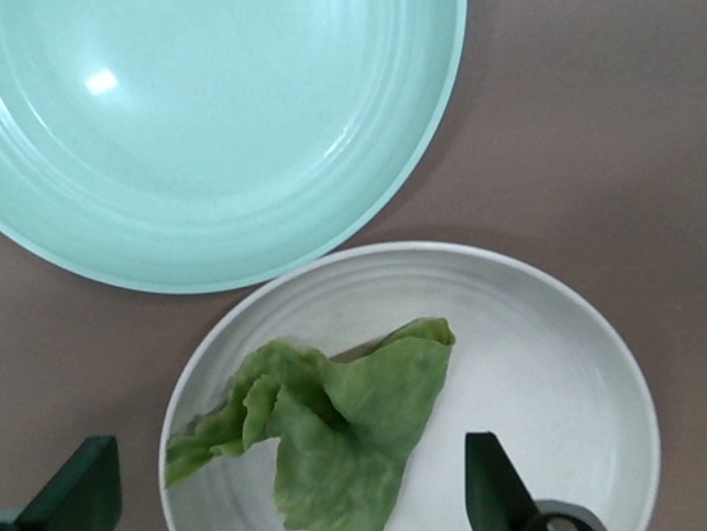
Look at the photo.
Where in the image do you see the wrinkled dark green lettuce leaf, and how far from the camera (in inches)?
(329, 446), 9.1 inches
